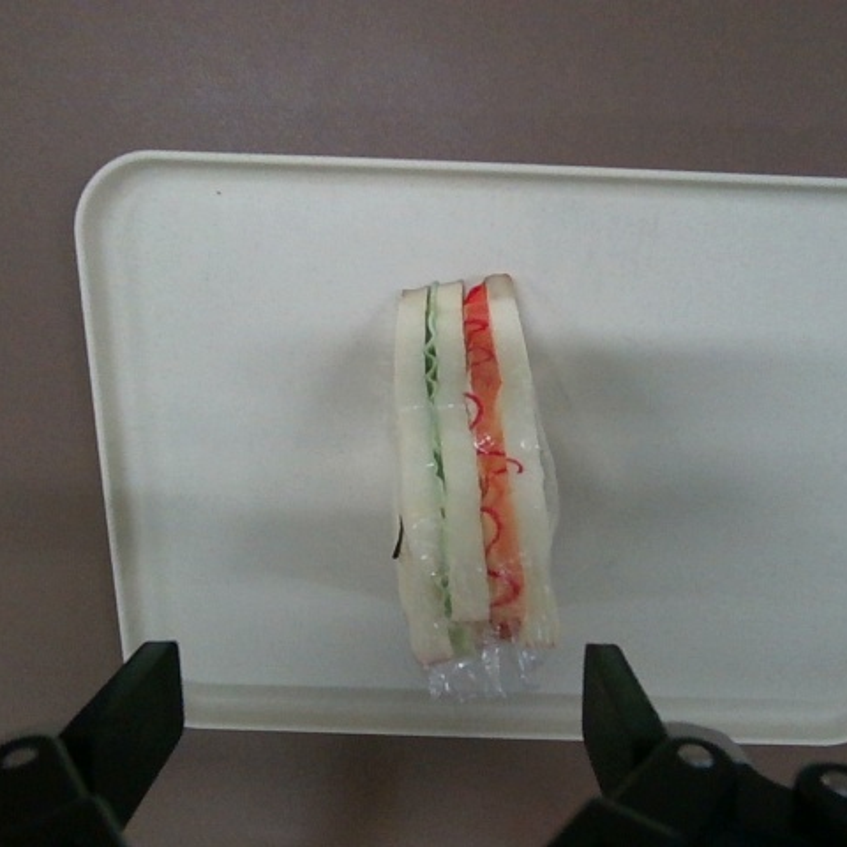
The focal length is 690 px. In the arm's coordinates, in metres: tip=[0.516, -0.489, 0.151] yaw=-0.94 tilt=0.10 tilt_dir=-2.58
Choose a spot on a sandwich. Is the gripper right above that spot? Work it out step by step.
Sandwich: pixel (470, 480)
Where the gripper would land: (402, 534)
Error right in the image ≈ 0.023 m
Error up in the image ≈ 0.016 m
Image right, in the arm's axes = (cos(yaw), sin(yaw)) = (cos(-0.94), sin(-0.94)) = (0.590, -0.808)
Image up, in the arm's axes = (-sin(yaw), cos(yaw)) = (0.808, 0.590)
Move = error right × image right + error up × image up = 0.023 × (0.590, -0.808) + 0.016 × (0.808, 0.590) = (0.026, -0.009) m
New position = tip + move = (0.516, -0.489) + (0.026, -0.009) = (0.542, -0.498) m
Distance to move = √(0.026² + (-0.009)²) = 0.028 m
Lined up (within 0.02 m)? 0.028 ≥ 0.02, so no
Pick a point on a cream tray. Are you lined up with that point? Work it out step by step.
Cream tray: pixel (223, 353)
Where the gripper would land: (402, 534)
Error right in the image ≈ -0.080 m
Error up in the image ≈ 0.050 m
Image right, in the arm's axes = (cos(yaw), sin(yaw)) = (cos(-0.94), sin(-0.94)) = (0.590, -0.808)
Image up, in the arm's axes = (-sin(yaw), cos(yaw)) = (0.808, 0.590)
Move = error right × image right + error up × image up = -0.080 × (0.590, -0.808) + 0.050 × (0.808, 0.590) = (-0.007, 0.094) m
New position = tip + move = (0.516, -0.489) + (-0.007, 0.094) = (0.509, -0.395) m
Distance to move = √((-0.007)² + 0.094²) = 0.094 m
Lined up (within 0.02 m)? 0.094 ≥ 0.02, so no
